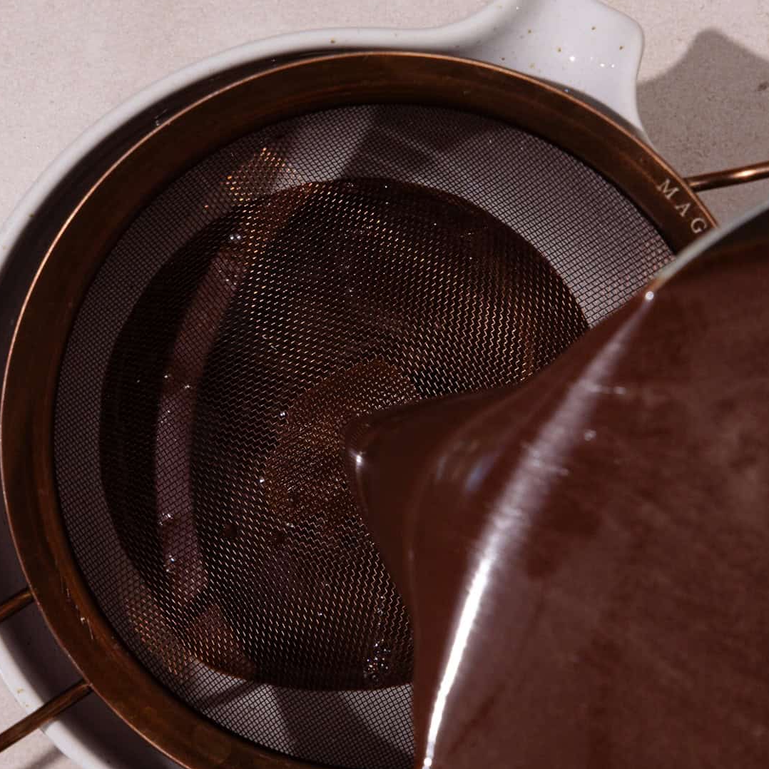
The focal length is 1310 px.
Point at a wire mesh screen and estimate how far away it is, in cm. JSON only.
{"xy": [282, 388], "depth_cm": 33.1}
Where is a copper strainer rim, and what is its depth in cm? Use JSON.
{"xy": [74, 281], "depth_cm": 29.1}
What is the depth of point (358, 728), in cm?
32.7
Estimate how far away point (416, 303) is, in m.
0.328
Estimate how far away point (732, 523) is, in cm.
20.2
